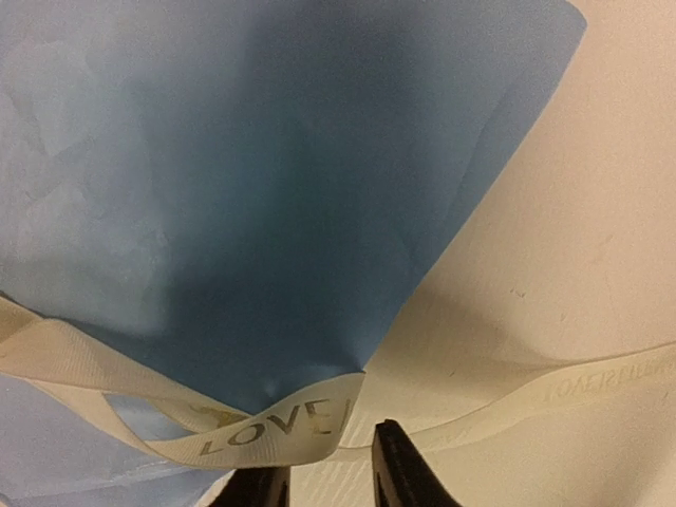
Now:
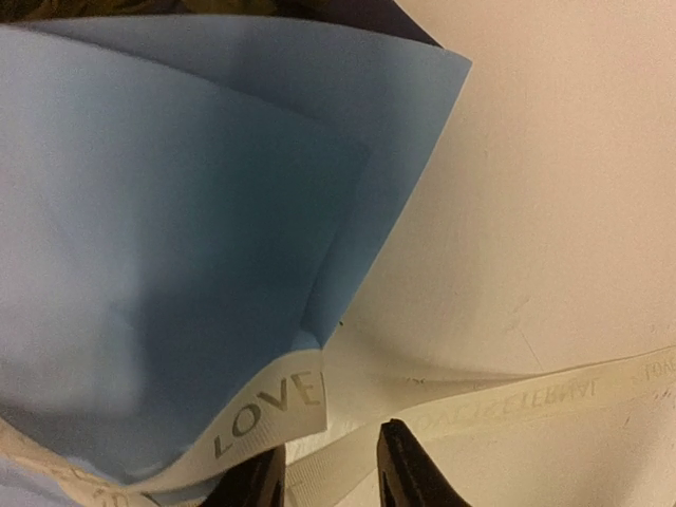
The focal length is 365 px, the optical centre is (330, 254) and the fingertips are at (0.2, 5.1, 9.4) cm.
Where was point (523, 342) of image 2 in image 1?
[606, 290]
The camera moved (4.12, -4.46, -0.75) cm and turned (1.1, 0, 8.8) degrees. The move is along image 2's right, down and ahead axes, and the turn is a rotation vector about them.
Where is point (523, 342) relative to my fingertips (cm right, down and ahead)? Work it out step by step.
In image 1: (606, 290)
Lens distortion: too large to triangulate
Depth ~ 14.3 cm
Right of the camera ~ 8.6 cm
Down from the camera ~ 3.9 cm
From the fingertips = (right, down, depth) - fingertips = (8.6, 3.9, 14.3) - (0.2, 5.1, 9.4) = (8.4, -1.2, 4.9) cm
Would closing now pinch that exact spot? no
